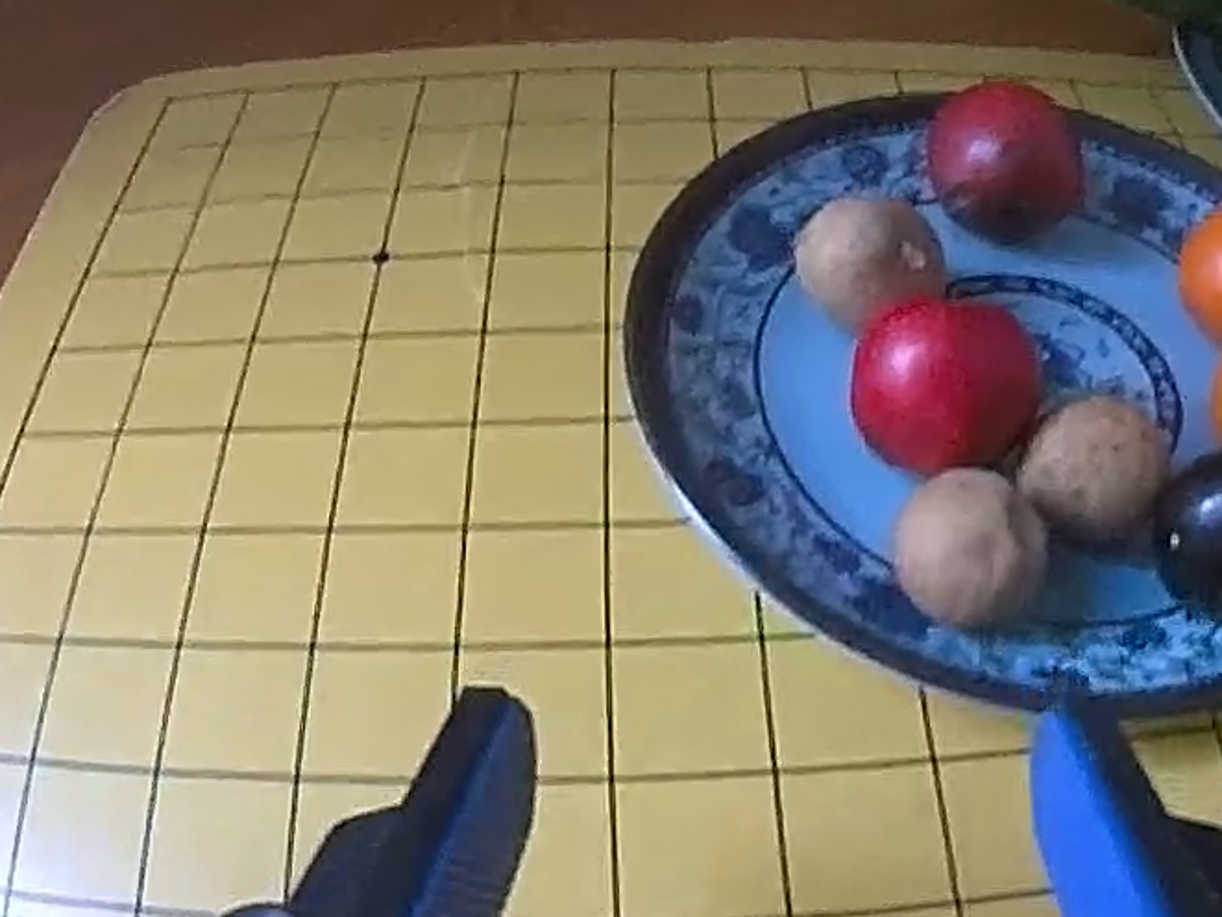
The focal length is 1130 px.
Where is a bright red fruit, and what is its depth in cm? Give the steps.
Position in the image: (945, 385)
Endpoints: (849, 387), (1041, 387)
Size in the image = 1041 − 849 = 192 px
Real size ≈ 3.0 cm
Depth = focal length × real size / size in the image = 1130 × 3.0 / 192 = 17.7 cm
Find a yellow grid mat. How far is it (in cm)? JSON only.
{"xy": [307, 570], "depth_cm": 17.3}
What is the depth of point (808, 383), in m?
0.200
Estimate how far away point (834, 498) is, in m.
0.184
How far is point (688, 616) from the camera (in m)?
0.174
